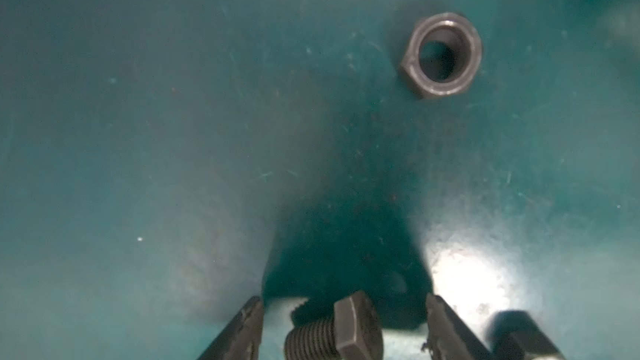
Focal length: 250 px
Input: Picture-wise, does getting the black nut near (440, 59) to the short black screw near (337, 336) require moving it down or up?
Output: down
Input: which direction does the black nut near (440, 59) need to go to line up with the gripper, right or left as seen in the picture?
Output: left
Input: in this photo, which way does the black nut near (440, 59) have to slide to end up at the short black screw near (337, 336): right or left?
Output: left
